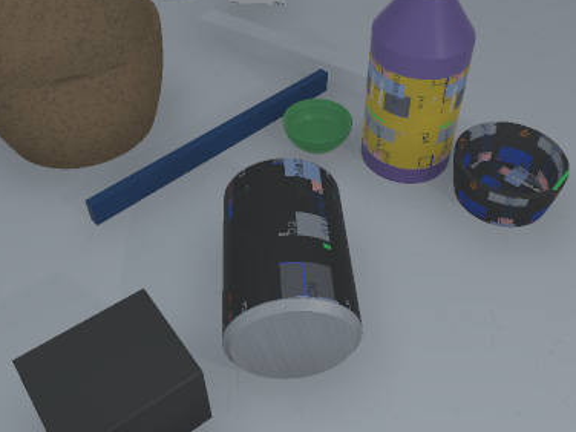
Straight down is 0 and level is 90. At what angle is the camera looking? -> around 42 deg
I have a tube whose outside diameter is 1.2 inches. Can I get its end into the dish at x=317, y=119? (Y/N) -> Y
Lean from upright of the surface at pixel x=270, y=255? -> around 75 deg
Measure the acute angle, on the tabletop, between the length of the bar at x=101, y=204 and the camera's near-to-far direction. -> around 48 deg
